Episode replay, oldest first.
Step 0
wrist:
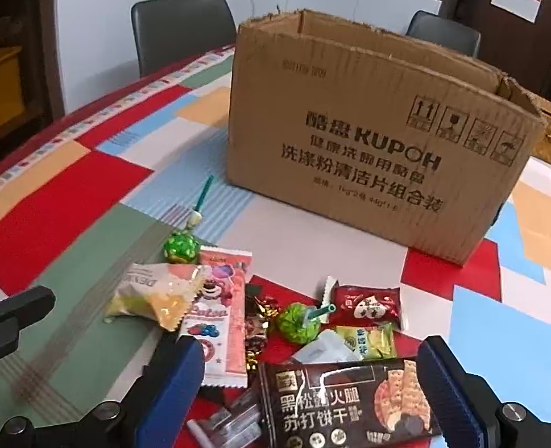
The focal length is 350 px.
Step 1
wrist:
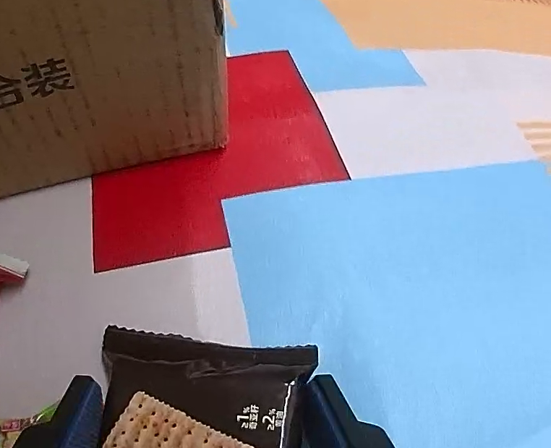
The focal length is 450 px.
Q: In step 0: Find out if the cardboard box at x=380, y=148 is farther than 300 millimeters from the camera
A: Nope
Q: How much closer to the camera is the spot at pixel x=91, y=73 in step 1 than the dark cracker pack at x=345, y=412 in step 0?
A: 39 millimeters
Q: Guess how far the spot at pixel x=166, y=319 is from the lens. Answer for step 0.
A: About 184 millimeters
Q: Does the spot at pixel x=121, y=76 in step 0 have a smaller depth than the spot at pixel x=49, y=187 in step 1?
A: Nope
